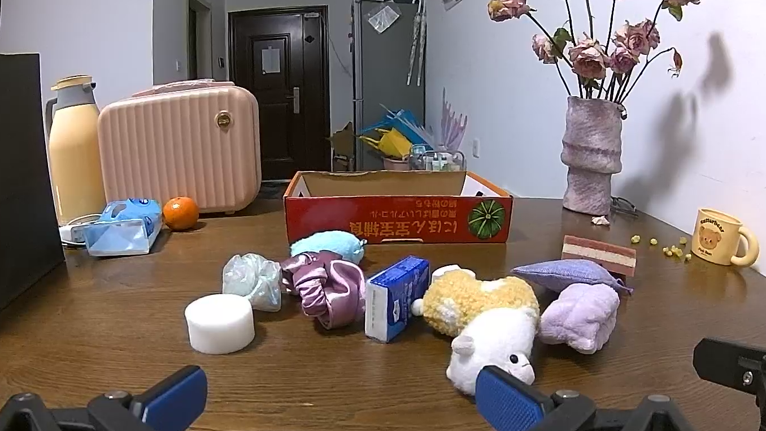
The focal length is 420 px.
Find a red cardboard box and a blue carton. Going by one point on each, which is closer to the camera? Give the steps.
Red cardboard box: at (374, 205), depth ≈ 57.4 cm
Blue carton: at (393, 289), depth ≈ 34.7 cm
Depths: 34.7 < 57.4
Answer: blue carton
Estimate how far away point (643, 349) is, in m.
0.320
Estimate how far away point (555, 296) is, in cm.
42.9
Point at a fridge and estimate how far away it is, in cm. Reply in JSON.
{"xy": [380, 54], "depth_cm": 297.8}
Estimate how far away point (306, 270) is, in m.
0.382
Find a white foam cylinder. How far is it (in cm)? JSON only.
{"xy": [220, 320], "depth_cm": 34.0}
